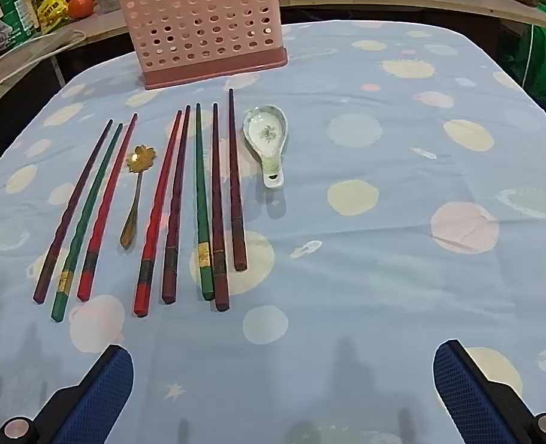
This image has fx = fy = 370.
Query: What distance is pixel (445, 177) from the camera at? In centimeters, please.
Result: 25.2
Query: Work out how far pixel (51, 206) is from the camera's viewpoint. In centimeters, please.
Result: 29.9
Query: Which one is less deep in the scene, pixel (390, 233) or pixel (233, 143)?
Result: pixel (390, 233)
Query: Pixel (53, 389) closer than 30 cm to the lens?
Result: yes
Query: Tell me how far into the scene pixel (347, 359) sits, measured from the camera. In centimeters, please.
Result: 17.4
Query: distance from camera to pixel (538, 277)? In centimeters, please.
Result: 18.5
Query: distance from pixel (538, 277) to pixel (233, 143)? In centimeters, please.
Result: 25.4
